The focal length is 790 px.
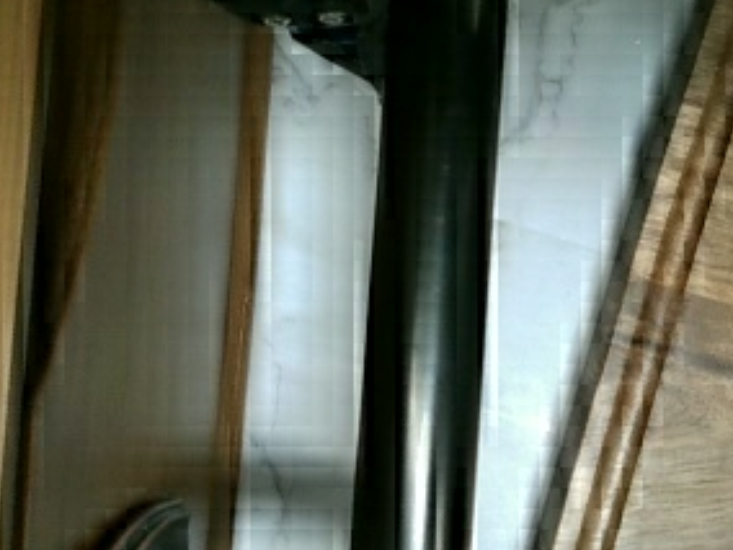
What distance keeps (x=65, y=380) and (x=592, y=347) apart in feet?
0.469

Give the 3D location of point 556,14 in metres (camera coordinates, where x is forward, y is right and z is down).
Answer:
(0.215, 0.052, -0.072)

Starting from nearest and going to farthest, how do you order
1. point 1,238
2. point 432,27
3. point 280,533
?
point 1,238
point 432,27
point 280,533

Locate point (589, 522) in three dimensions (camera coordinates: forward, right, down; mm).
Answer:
(200, 57, 63)

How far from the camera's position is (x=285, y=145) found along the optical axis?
220 millimetres

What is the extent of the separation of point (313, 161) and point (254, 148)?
0.060 feet

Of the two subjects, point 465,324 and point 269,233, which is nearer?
point 465,324

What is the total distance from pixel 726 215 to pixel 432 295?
10.8 cm

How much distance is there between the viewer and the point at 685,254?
0.199 metres

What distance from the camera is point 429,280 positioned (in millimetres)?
131

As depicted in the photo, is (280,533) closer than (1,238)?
No

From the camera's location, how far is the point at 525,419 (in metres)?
0.214

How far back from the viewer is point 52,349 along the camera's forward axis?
0.351ft

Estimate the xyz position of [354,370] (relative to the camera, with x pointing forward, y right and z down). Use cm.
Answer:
(21.9, -0.3, 2.6)

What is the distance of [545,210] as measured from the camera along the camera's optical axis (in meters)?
0.214

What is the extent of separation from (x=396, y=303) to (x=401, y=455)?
0.081 feet

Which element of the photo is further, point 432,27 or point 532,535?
point 532,535

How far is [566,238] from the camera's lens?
0.214 metres

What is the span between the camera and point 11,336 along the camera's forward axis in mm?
96

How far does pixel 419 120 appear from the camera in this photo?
0.131 m

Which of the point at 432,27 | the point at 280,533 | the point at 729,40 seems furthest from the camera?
the point at 280,533

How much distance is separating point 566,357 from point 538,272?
24mm

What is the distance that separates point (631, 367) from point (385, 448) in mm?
93
